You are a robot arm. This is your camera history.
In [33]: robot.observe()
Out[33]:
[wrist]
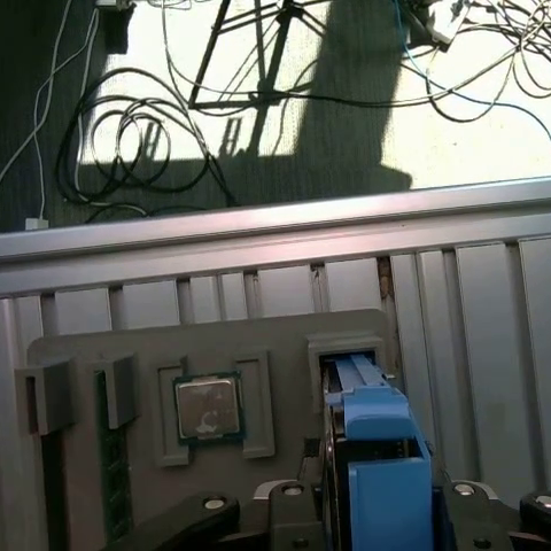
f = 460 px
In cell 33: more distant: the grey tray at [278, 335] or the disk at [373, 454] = grey tray
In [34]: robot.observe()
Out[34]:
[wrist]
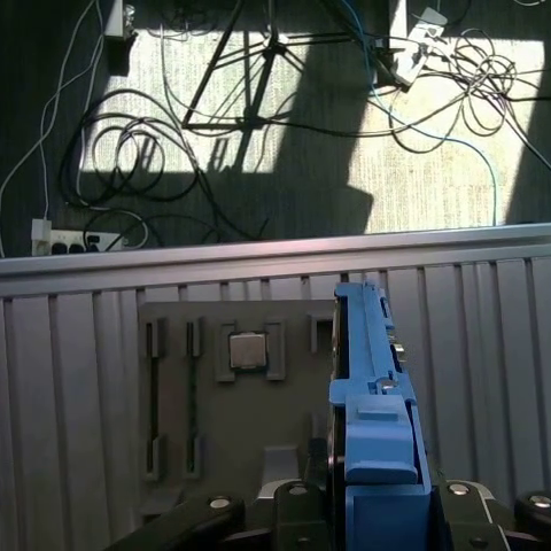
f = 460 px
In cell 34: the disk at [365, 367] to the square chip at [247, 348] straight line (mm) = 296
